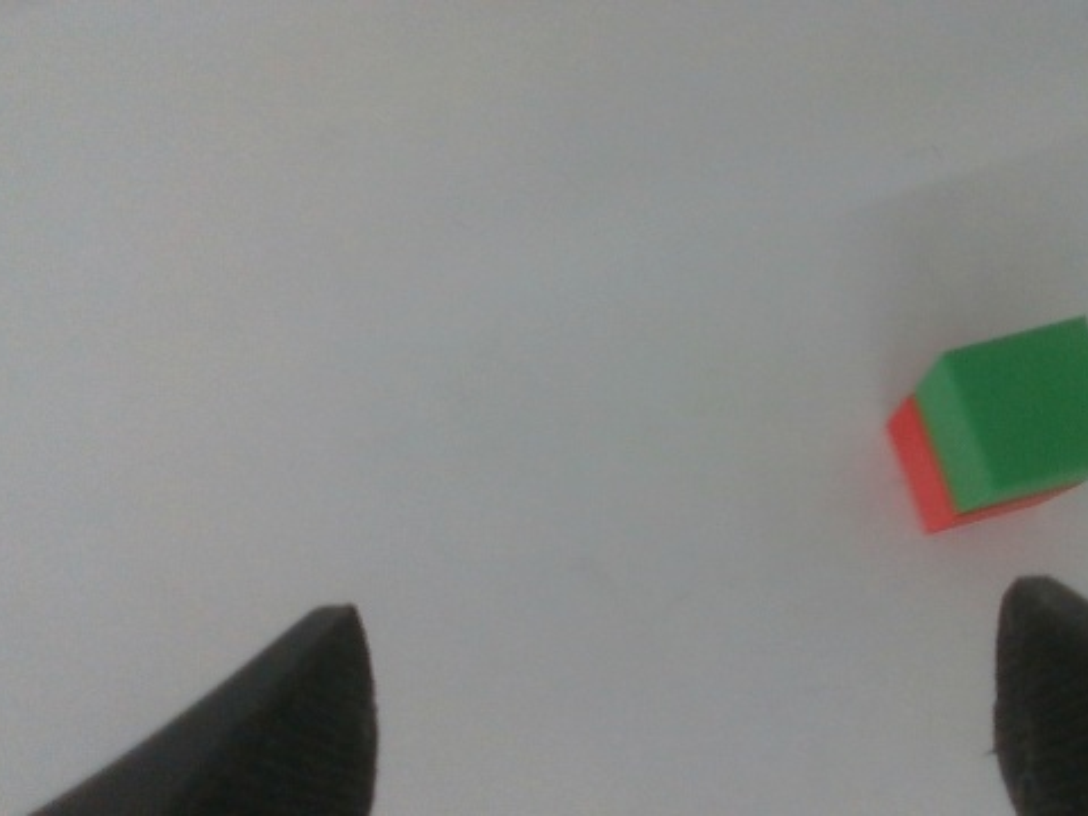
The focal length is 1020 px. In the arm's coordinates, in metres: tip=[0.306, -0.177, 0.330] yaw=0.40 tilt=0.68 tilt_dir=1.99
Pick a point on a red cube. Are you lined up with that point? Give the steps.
Red cube: pixel (914, 463)
Spot straight below the gripper: (703, 704)
Offset right in the image: about 0.086 m
Offset up in the image: about 0.085 m
Image right, in the arm's axes = (cos(yaw), sin(yaw)) = (cos(0.40), sin(0.40)) = (0.921, 0.389)
Image up, in the arm's axes = (-sin(yaw), cos(yaw)) = (-0.389, 0.921)
Move = offset right * image right + offset up * image up = 0.086 * (0.921, 0.389) + 0.085 * (-0.389, 0.921) = (0.046, 0.112) m
Goal = tip + move = (0.306, -0.177) + (0.046, 0.112) = (0.352, -0.065) m
Distance to move = sqrt(0.046^2 + 0.112^2) = 0.121 m
Lined up (within 0.02 m)? 0.121 >= 0.02, so no
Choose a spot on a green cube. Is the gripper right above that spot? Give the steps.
Green cube: pixel (1034, 409)
Spot straight below the gripper: (703, 704)
Offset right in the image: about 0.104 m
Offset up in the image: about 0.080 m
Image right, in the arm's axes = (cos(yaw), sin(yaw)) = (cos(0.40), sin(0.40)) = (0.921, 0.389)
Image up, in the arm's axes = (-sin(yaw), cos(yaw)) = (-0.389, 0.921)
Move = offset right * image right + offset up * image up = 0.104 * (0.921, 0.389) + 0.080 * (-0.389, 0.921) = (0.065, 0.114) m
Goal = tip + move = (0.306, -0.177) + (0.065, 0.114) = (0.371, -0.063) m
Distance to move = sqrt(0.065^2 + 0.114^2) = 0.131 m
Lined up (within 0.02 m)? 0.131 >= 0.02, so no
